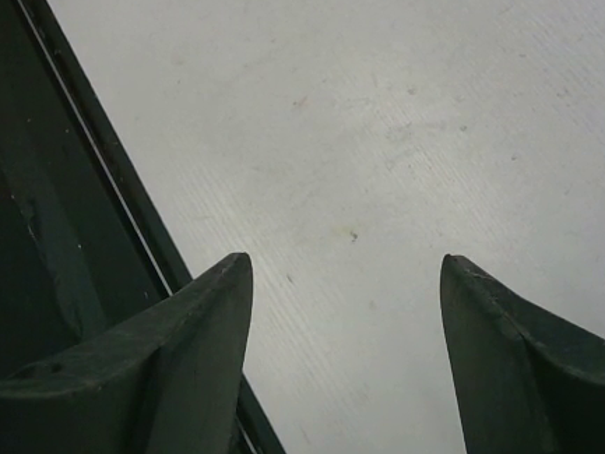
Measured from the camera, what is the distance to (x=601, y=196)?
0.325 meters

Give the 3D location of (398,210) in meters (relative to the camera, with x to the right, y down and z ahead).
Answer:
(0.063, -0.011, 0.355)

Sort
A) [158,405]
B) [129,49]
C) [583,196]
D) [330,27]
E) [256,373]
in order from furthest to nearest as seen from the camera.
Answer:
[129,49]
[330,27]
[256,373]
[583,196]
[158,405]

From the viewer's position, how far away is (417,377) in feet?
1.101

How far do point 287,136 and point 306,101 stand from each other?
0.093 ft

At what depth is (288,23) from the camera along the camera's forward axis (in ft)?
1.302

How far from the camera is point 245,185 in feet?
1.259

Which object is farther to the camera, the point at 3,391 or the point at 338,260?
the point at 338,260

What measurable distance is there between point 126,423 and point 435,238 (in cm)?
29.5

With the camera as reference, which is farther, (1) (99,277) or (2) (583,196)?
(1) (99,277)

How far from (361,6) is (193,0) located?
130mm

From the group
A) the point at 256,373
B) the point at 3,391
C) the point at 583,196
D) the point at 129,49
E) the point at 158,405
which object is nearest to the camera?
the point at 3,391

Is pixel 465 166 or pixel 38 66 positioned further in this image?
pixel 38 66

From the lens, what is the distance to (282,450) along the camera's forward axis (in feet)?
1.148

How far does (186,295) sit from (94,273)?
0.311m

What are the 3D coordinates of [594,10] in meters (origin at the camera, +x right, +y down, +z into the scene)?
(0.196, -0.146, 0.345)

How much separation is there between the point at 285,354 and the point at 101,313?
0.438 ft

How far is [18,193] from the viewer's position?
425 mm

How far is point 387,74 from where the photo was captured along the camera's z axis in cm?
37.2

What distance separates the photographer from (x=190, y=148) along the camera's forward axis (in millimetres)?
399

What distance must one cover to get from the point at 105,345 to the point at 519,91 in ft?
1.081

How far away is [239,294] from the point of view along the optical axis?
140 mm

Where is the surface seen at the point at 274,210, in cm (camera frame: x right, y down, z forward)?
(-1.8, -1.2, 37.6)
